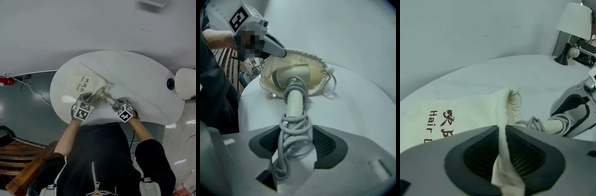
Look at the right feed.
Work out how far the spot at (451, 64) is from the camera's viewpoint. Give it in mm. I'd estimate 337 mm.
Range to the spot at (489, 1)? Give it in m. The spot at (489, 1) sits about 0.248 m away.
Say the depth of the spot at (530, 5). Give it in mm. Maybe 359 mm.
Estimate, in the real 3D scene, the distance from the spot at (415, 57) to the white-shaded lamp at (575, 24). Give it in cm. Around 69.7 cm, point to point.
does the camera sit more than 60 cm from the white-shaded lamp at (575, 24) No
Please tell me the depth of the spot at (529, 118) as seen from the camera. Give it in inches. 9.8 in or so.
